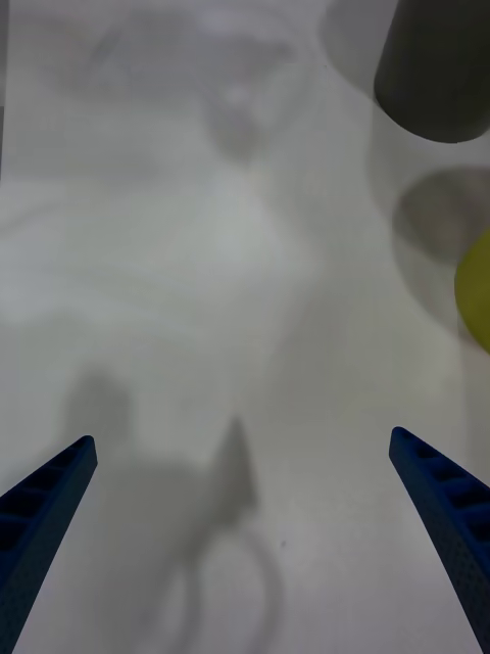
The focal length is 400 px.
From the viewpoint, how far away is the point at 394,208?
43.1 cm

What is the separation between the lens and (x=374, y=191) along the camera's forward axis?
43.8 centimetres

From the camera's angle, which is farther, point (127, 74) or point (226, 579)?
point (127, 74)

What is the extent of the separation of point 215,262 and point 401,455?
268mm

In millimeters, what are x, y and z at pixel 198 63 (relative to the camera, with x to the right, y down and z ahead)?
(-51, -319, 476)

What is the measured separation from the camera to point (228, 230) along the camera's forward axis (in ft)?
1.281

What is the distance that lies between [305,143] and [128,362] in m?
0.314

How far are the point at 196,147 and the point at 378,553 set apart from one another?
0.413 metres

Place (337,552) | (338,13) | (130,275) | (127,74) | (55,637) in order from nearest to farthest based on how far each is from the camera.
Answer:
(55,637)
(337,552)
(130,275)
(127,74)
(338,13)

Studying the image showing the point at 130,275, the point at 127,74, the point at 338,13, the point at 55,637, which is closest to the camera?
the point at 55,637

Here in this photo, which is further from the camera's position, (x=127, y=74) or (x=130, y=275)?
(x=127, y=74)

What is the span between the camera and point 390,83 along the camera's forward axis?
46.5cm

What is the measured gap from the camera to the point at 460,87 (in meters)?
0.416

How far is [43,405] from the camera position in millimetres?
308

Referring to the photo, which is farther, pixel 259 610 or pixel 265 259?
pixel 265 259

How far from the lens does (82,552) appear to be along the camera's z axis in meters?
0.273

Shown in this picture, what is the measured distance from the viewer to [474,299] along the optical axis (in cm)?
36.9

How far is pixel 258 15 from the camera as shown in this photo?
20.64 inches

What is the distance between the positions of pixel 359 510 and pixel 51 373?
265 millimetres

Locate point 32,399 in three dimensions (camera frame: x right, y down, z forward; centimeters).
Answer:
(-16.2, 5.3, 30.9)

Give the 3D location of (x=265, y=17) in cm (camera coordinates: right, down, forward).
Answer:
(3.3, -41.3, 52.4)

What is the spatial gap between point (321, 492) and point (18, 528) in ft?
0.837

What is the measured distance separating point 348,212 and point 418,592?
1.125 feet
